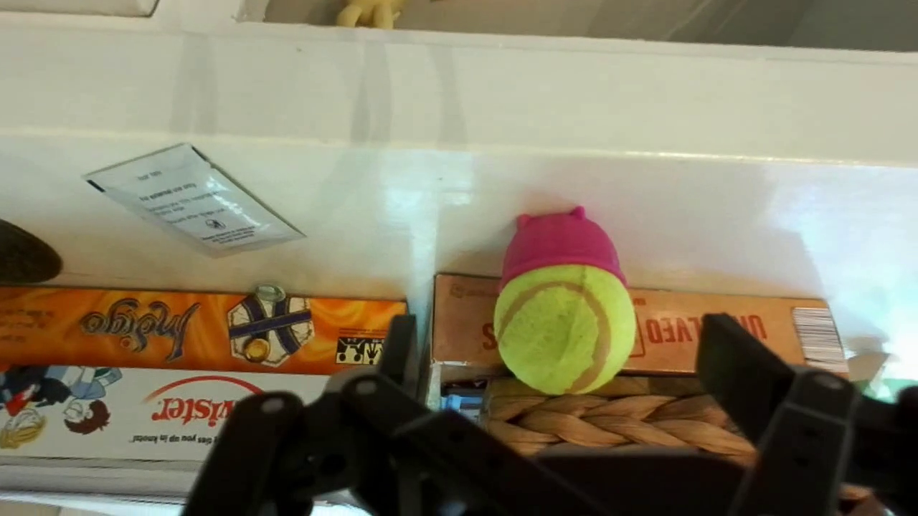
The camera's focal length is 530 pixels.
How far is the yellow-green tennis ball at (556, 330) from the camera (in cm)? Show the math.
Actual size ≈ 6.1 cm
Edge pixels: (496, 336), (634, 323)
Size in the image = √((634 - 496)² + (336 - 323)²) = 139 px
Depth = focal length × actual size / size in the image = 530 × 6.1 / 139 = 23.3 cm
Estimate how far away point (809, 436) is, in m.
0.090
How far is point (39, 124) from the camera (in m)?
0.212
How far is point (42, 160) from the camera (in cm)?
22.5
